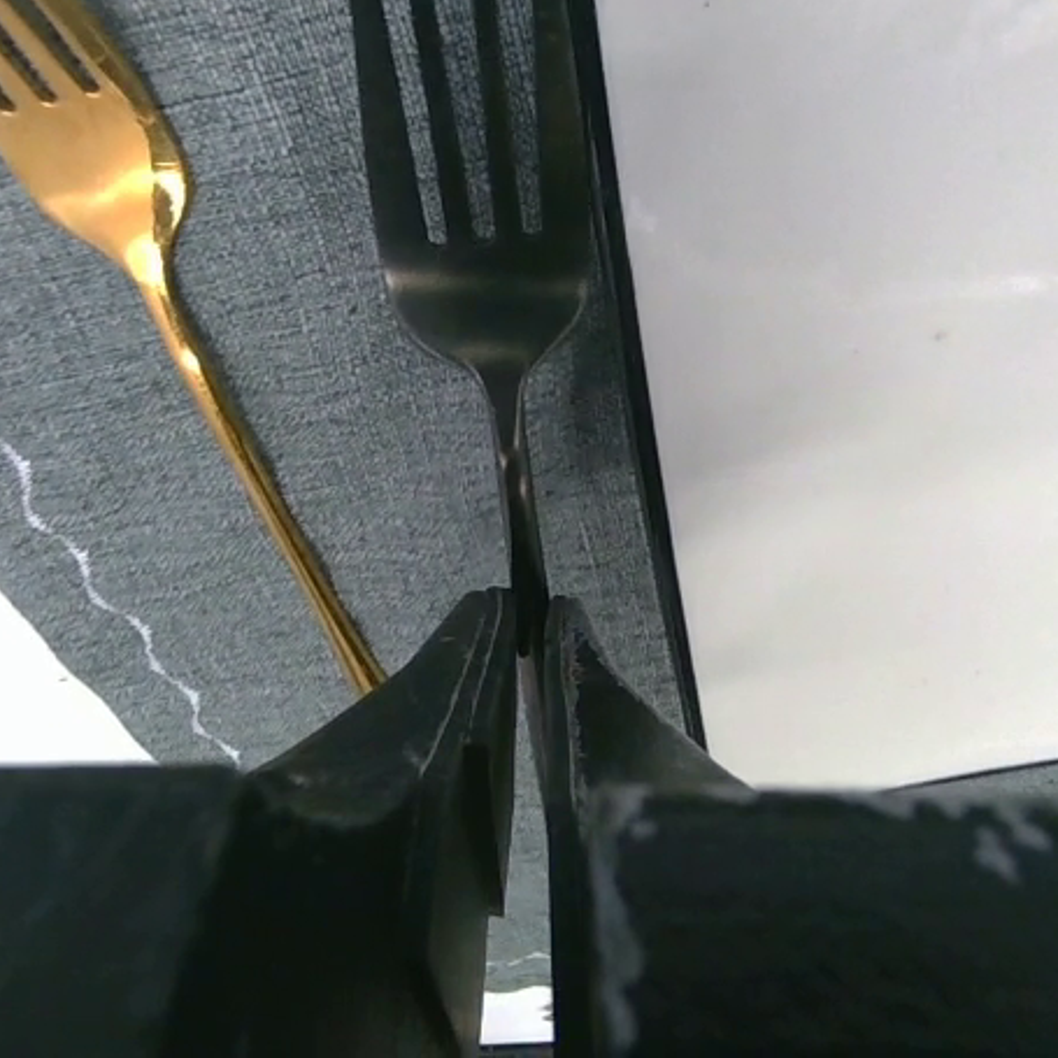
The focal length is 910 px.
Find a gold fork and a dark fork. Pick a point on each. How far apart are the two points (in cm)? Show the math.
Gold fork: pixel (89, 140), depth ≈ 12.1 cm
Dark fork: pixel (487, 301), depth ≈ 11.6 cm
Offset in the image plane ≈ 5.8 cm
Depth offset = 12.1 - 11.6 = 0.5 cm
Distance = sqrt(offset in the image plane^2 + depth offset^2) = sqrt(5.8^2 + 0.5^2) = 5.8 cm
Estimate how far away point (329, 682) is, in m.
0.203
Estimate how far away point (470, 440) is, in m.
0.155
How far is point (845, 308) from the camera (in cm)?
12.8
